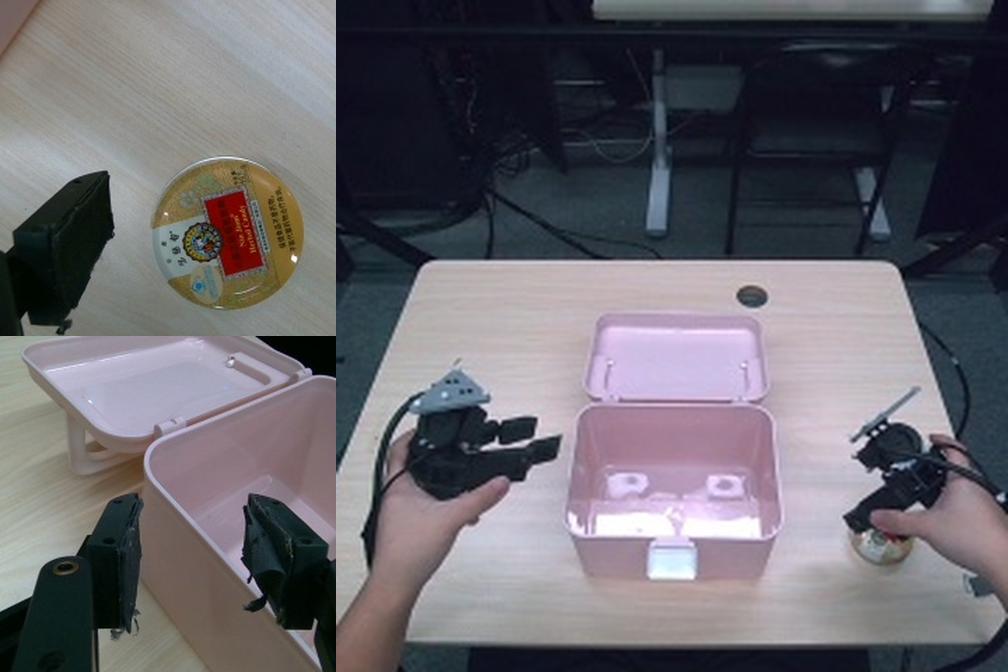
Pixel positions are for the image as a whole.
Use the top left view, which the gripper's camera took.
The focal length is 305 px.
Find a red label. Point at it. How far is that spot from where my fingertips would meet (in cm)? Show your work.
Where the fingertips would meet: pixel (223, 191), depth ≈ 11.2 cm
Red label: pixel (227, 231), depth ≈ 13.8 cm
Forward = object depth - fingertip depth = 13.8 - 11.2 = 2.6 cm
Right of the fingertips ≈ 0.4 cm
Down from the fingertips ≈ 2.0 cm
Total distance = sqrt(forward^2 + right^2 + down^2) = sqrt(2.6^2 + 0.4^2 + 2.0^2) = 3.3 cm
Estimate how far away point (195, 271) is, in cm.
13.8
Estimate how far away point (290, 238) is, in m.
0.139
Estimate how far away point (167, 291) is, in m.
0.166
